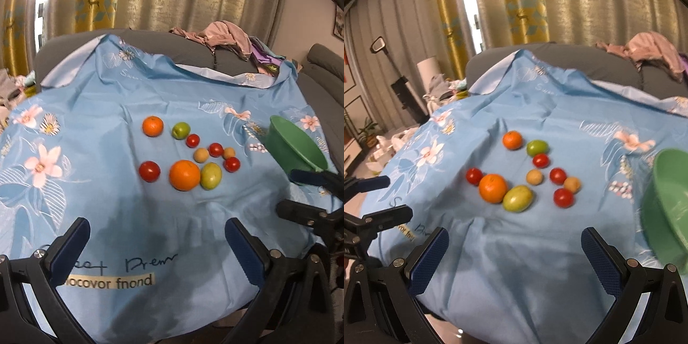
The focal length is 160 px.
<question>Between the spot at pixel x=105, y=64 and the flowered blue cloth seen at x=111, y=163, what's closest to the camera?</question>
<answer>The flowered blue cloth seen at x=111, y=163.</answer>
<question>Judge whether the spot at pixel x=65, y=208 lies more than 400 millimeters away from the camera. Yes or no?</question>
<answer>No.</answer>
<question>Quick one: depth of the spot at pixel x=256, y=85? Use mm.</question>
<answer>618 millimeters.</answer>
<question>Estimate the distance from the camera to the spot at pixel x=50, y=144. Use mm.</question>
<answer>230 millimeters.</answer>
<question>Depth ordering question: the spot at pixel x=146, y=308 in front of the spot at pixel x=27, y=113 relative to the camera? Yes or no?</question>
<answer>Yes.</answer>
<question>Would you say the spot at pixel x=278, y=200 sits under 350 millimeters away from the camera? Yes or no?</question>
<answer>Yes.</answer>
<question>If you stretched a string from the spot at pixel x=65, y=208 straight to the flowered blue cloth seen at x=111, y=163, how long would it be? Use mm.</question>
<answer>98 millimeters.</answer>
